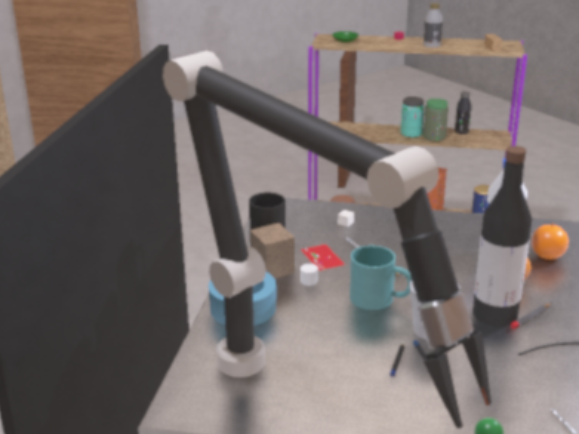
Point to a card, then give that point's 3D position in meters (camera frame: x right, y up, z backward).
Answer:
[322, 256], at (0.062, -0.076, -1.597)

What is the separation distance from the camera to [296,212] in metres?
1.76

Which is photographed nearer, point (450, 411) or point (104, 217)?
point (450, 411)

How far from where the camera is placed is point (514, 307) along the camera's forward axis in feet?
4.53

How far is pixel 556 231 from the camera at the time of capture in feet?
5.11

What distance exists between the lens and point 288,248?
1.51 meters

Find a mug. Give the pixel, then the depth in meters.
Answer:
(375, 280), 1.410 meters

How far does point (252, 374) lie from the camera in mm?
1273

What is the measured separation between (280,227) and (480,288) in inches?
14.99

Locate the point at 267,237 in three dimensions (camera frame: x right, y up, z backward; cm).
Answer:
(-4.0, -3.7, -150.8)

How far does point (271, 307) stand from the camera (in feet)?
4.63

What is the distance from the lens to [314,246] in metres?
1.63

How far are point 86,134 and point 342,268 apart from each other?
0.52 m

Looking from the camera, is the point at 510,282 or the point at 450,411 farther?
the point at 510,282

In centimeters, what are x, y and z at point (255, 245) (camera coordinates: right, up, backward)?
(-6.2, -5.1, -152.8)

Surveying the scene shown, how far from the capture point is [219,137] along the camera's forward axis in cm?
116.1

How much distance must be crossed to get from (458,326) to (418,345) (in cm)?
38.5

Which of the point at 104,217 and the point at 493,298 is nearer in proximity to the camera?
the point at 493,298

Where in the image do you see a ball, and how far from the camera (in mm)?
(489,433), 1115 mm

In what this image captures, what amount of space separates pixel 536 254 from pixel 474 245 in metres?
0.12
